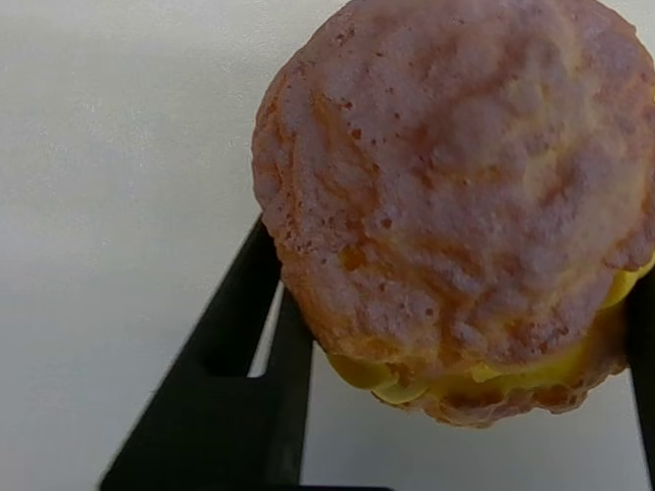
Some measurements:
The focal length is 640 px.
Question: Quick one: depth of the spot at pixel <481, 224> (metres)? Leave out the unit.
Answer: 0.086

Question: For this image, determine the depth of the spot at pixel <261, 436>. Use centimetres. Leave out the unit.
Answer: 8.5

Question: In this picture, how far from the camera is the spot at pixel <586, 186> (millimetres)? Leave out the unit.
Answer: 86

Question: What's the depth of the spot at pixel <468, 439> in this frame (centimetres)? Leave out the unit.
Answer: 15.2

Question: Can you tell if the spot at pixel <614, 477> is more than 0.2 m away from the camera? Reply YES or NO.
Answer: NO

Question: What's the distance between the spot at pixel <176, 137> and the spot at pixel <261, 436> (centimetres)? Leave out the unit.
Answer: 9.1

